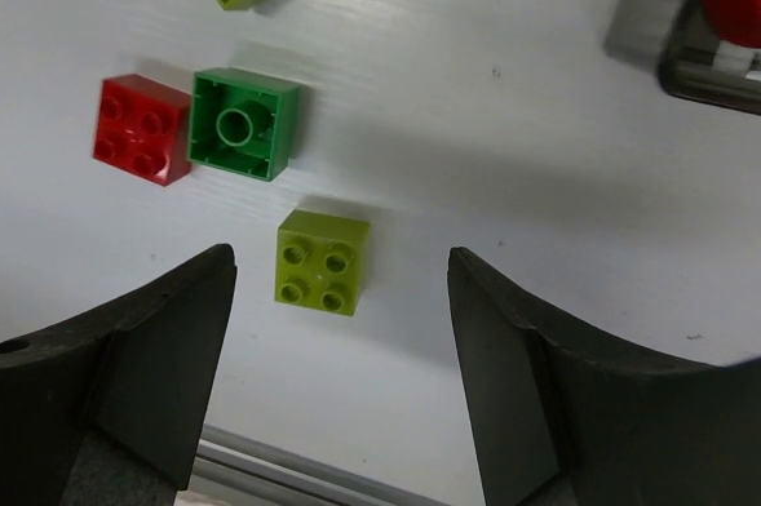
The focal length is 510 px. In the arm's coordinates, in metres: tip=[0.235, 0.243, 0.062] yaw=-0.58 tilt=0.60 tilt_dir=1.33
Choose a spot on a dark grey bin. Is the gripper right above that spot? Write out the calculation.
Dark grey bin: pixel (697, 81)
Spot straight below the gripper: (373, 203)
Offset right in the image ≈ 0.080 m
Offset up in the image ≈ 0.055 m
Image right, in the arm's axes = (cos(yaw), sin(yaw)) = (cos(-0.58), sin(-0.58)) = (0.836, -0.548)
Image up, in the arm's axes = (-sin(yaw), cos(yaw)) = (0.548, 0.836)
Move = offset right · image right + offset up · image up = 0.080 · (0.836, -0.548) + 0.055 · (0.548, 0.836) = (0.097, 0.002) m
Target = tip + move = (0.235, 0.243) + (0.097, 0.002) = (0.332, 0.245) m
Length of the move = √(0.097² + 0.002²) = 0.097 m
Lined up (within 0.02 m)? 0.097 ≥ 0.02, so no
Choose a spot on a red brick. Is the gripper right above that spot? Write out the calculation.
Red brick: pixel (141, 128)
Spot straight below the gripper: (373, 203)
Offset right in the image ≈ -0.079 m
Offset up in the image ≈ 0.031 m
Image right, in the arm's axes = (cos(yaw), sin(yaw)) = (cos(-0.58), sin(-0.58)) = (0.836, -0.548)
Image up, in the arm's axes = (-sin(yaw), cos(yaw)) = (0.548, 0.836)
Move = offset right · image right + offset up · image up = -0.079 · (0.836, -0.548) + 0.031 · (0.548, 0.836) = (-0.049, 0.069) m
Target = tip + move = (0.235, 0.243) + (-0.049, 0.069) = (0.186, 0.312) m
Length of the move = √((-0.049)² + 0.069²) = 0.085 m
Lined up (within 0.02 m)? 0.085 ≥ 0.02, so no
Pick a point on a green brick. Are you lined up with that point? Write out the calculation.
Green brick: pixel (244, 124)
Spot straight below the gripper: (373, 203)
Offset right in the image ≈ -0.044 m
Offset up in the image ≈ 0.032 m
Image right, in the arm's axes = (cos(yaw), sin(yaw)) = (cos(-0.58), sin(-0.58)) = (0.836, -0.548)
Image up, in the arm's axes = (-sin(yaw), cos(yaw)) = (0.548, 0.836)
Move = offset right · image right + offset up · image up = -0.044 · (0.836, -0.548) + 0.032 · (0.548, 0.836) = (-0.019, 0.051) m
Target = tip + move = (0.235, 0.243) + (-0.019, 0.051) = (0.216, 0.294) m
Length of the move = √((-0.019)² + 0.051²) = 0.054 m
Lined up (within 0.02 m)? 0.054 ≥ 0.02, so no
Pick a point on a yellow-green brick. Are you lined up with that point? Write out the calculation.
Yellow-green brick: pixel (323, 263)
Spot straight below the gripper: (373, 203)
Offset right in the image ≈ -0.014 m
Offset up in the image ≈ -0.017 m
Image right, in the arm's axes = (cos(yaw), sin(yaw)) = (cos(-0.58), sin(-0.58)) = (0.836, -0.548)
Image up, in the arm's axes = (-sin(yaw), cos(yaw)) = (0.548, 0.836)
Move = offset right · image right + offset up · image up = -0.014 · (0.836, -0.548) + (-0.017) · (0.548, 0.836) = (-0.021, -0.007) m
Target = tip + move = (0.235, 0.243) + (-0.021, -0.007) = (0.214, 0.236) m
Length of the move = √((-0.021)² + (-0.007)²) = 0.022 m
Lined up (within 0.02 m)? 0.022 ≥ 0.02, so no
